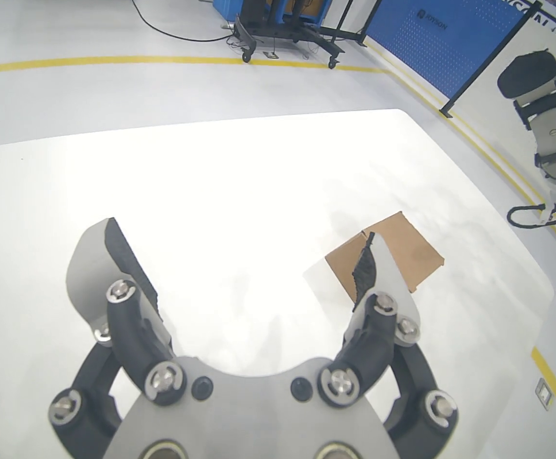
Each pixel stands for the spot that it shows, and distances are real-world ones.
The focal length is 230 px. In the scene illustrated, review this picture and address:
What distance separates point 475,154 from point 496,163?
0.295 m

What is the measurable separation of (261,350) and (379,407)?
15.1 cm

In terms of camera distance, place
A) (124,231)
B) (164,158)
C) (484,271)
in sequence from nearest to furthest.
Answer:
(124,231) → (164,158) → (484,271)

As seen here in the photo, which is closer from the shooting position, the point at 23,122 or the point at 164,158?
the point at 164,158

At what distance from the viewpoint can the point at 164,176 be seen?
29.9cm

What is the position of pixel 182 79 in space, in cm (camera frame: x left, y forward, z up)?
(62.5, 142.6, 98.8)

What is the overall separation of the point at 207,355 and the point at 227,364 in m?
0.023

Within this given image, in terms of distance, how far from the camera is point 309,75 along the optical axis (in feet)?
6.683

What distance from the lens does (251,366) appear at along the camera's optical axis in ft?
0.762

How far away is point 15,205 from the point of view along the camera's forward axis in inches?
8.32

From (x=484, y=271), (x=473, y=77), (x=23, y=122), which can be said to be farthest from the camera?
(x=473, y=77)

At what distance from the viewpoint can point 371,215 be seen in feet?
1.357

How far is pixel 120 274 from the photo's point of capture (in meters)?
0.075

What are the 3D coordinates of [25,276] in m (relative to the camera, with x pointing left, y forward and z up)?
(0.243, 0.189, -0.046)

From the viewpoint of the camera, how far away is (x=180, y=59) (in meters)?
1.551

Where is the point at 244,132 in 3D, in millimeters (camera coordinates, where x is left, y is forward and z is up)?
(58, 400, 171)

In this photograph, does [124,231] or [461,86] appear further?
[461,86]

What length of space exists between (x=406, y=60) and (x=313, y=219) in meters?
3.504

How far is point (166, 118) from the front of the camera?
1208 millimetres

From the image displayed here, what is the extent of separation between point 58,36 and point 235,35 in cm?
137.7

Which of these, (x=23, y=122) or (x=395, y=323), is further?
(x=23, y=122)

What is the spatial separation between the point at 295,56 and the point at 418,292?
8.252 feet

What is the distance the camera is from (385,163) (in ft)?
1.690
